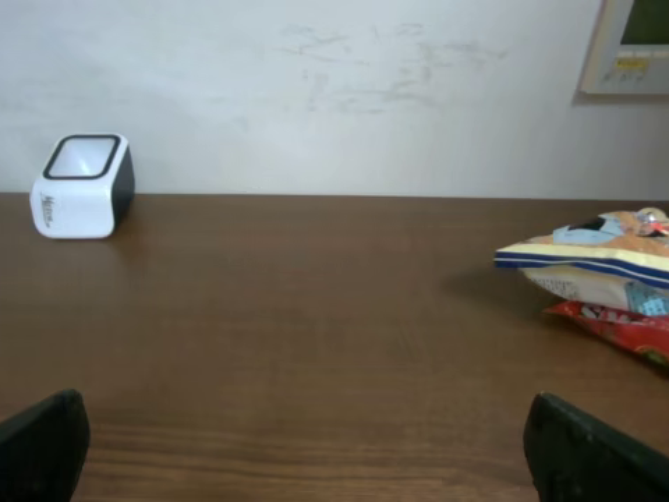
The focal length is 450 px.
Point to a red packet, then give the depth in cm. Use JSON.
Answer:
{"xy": [657, 332], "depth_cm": 34.0}

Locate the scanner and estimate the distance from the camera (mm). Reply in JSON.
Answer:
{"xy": [82, 186], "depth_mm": 475}

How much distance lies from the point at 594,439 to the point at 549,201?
620 millimetres

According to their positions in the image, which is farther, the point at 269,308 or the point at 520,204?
the point at 520,204

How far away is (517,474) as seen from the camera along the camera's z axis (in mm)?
274

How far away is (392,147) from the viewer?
0.598 metres

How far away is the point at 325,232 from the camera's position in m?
0.533

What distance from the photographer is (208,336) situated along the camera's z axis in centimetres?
36.5

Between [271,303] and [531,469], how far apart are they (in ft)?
1.076

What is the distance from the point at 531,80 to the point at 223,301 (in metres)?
0.450

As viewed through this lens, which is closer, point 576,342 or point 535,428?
point 535,428

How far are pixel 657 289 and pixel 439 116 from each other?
0.350 m

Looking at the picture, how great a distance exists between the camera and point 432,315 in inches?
15.85

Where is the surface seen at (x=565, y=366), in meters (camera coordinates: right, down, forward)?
(0.175, 0.088, 0.356)

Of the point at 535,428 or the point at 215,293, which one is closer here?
the point at 535,428

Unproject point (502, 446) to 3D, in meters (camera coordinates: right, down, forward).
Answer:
(0.105, 0.123, 0.290)

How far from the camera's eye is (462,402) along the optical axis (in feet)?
1.050

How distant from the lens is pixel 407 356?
35.7 cm

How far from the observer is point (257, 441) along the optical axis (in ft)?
0.930
